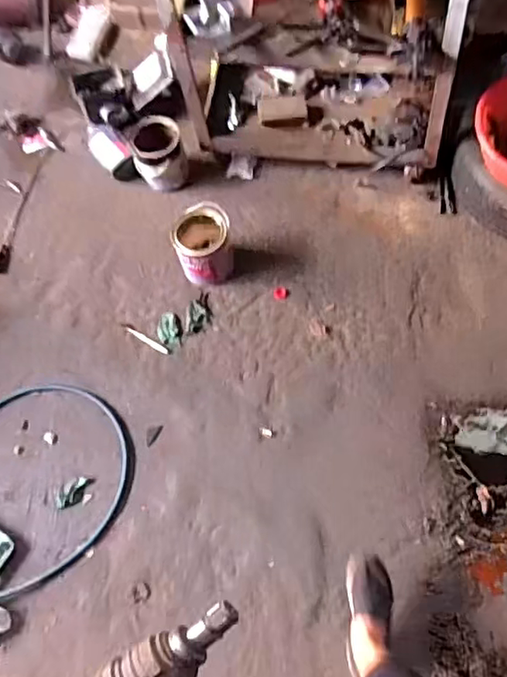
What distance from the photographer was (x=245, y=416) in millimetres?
1615

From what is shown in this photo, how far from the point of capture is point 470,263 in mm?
1744

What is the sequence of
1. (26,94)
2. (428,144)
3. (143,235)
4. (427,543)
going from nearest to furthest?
(427,543) → (428,144) → (143,235) → (26,94)

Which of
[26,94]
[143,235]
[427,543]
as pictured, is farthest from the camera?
[26,94]

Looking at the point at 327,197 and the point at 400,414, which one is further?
the point at 327,197

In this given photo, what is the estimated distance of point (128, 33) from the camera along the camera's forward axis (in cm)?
233.0

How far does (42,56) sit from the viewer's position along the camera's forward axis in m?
2.29

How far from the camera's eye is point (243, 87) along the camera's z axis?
1997 millimetres

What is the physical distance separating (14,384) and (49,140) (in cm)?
86.5

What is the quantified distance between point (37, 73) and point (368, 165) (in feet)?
4.17

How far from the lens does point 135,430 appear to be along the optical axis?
162.1 centimetres

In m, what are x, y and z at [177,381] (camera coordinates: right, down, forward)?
(-0.216, 0.135, 1.686)

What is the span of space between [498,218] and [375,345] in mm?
526

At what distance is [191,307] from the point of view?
1.76 m

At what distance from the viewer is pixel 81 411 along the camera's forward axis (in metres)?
1.67

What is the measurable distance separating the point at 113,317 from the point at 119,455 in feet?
1.44

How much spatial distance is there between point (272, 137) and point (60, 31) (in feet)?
2.98

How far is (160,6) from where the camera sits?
1543 mm

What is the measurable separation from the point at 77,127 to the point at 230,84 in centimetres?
58.0

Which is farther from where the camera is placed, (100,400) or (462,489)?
(100,400)

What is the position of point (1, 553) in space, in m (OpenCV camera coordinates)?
(-0.651, 0.565, 1.480)

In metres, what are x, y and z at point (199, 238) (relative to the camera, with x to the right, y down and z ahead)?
(-0.155, -0.282, 1.800)

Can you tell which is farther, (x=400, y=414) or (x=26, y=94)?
(x=26, y=94)
